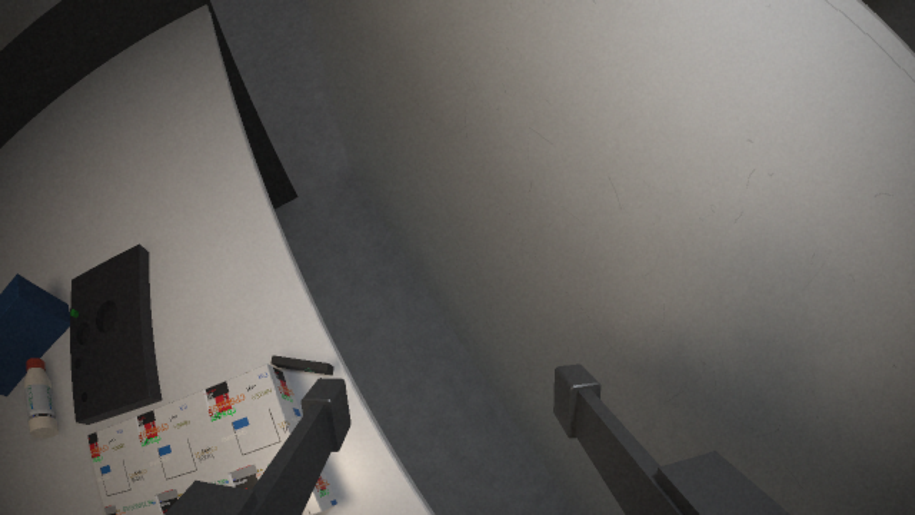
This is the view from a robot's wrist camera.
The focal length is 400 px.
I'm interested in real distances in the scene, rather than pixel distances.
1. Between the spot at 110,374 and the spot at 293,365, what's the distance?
236 millimetres
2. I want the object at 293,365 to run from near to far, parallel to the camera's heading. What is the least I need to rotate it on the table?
90°
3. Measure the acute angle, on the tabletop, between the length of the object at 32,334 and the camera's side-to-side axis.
41°
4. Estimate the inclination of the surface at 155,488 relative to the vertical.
90°
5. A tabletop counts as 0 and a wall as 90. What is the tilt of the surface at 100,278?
0°
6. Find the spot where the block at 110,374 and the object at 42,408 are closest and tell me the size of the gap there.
55 millimetres
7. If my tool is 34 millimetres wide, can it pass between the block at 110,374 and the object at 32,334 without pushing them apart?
no
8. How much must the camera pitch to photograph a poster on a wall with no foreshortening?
64°
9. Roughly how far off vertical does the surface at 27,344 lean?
0°
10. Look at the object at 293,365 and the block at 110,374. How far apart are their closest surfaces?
150 millimetres
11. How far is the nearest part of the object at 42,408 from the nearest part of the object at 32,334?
18 millimetres
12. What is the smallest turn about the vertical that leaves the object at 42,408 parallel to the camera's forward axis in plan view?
34°
